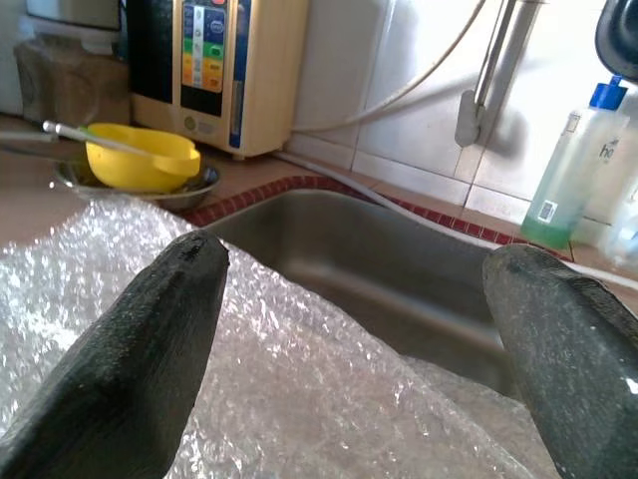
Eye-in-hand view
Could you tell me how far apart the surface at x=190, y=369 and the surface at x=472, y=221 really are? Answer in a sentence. Measured point to point, the surface at x=190, y=369 and the surface at x=472, y=221 are 55.5 centimeters apart.
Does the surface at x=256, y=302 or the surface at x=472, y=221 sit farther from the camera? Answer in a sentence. In this photo, of the surface at x=256, y=302 and the surface at x=472, y=221, the more distant one is the surface at x=472, y=221.
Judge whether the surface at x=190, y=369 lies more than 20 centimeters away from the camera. no
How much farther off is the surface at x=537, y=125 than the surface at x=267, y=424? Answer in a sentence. Relative to the camera, the surface at x=537, y=125 is deeper than the surface at x=267, y=424 by 35.9 centimeters.
